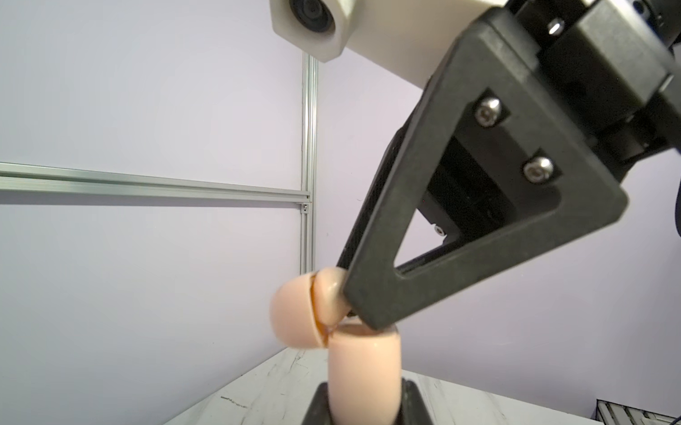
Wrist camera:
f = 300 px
[request] Is the point at (261, 301) located more distant from the camera compared to the point at (534, 352)? Answer yes or no.
[reply] Yes.
[request] How do the point at (138, 289) and the point at (639, 19) compare, which is closer to the camera? Answer in a sentence.
[reply] Depth-wise, of the point at (138, 289) and the point at (639, 19), the nearer is the point at (639, 19).
[request] Let me know the depth of the point at (265, 343). Answer in a sentence.
[reply] The depth of the point at (265, 343) is 785 mm.
[request] Verify: the point at (110, 129) has smaller depth from the camera than the point at (56, 176). Answer yes or no.
[reply] No.
[request] How far off is the point at (56, 176) from the point at (639, 19)? Answer in a sentence.
[reply] From the point at (639, 19) to the point at (56, 176) it is 560 mm.
